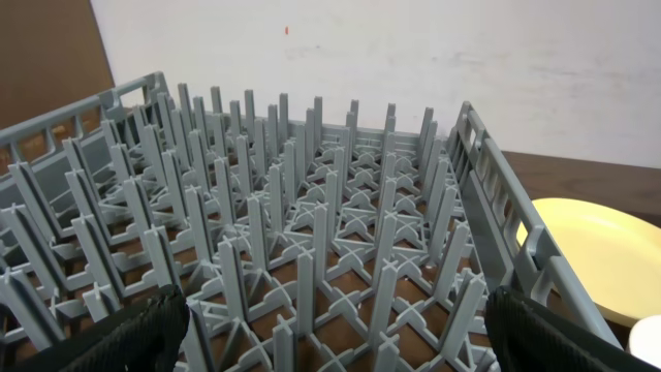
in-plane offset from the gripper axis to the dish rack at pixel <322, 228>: 1 centimetre to the left, 8 centimetres down
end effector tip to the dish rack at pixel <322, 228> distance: 17 centimetres
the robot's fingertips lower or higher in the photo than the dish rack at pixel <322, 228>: lower
